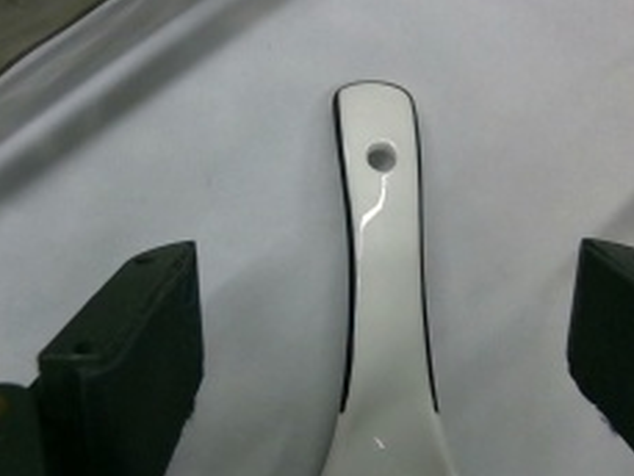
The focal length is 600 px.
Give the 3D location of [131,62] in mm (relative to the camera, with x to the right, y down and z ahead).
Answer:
(-39, -37, 128)

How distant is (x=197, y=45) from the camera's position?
0.427 feet

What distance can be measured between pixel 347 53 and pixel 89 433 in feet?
0.320

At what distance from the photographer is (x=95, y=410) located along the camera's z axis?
0.063m

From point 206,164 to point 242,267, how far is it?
23mm

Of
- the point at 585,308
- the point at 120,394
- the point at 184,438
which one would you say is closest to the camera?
the point at 120,394

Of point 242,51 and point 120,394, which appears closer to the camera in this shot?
point 120,394

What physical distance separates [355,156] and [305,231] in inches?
0.74

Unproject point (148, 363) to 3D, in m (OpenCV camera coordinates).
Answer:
(-0.020, 0.015, 0.074)

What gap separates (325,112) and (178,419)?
2.86 inches

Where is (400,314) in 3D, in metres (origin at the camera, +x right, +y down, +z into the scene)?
(0.017, 0.016, 0.123)

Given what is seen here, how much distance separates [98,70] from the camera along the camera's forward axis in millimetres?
128

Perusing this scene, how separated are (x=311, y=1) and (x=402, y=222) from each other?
54mm

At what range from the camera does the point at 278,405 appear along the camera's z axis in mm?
122

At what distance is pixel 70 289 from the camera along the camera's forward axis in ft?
0.398

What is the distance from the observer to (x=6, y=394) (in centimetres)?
6.5

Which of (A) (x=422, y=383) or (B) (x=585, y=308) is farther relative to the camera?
(A) (x=422, y=383)

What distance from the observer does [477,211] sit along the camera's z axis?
131 mm

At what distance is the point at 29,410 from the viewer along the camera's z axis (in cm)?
6.2

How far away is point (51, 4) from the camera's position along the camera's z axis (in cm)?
11.6

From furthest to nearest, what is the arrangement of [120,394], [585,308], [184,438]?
[184,438], [585,308], [120,394]
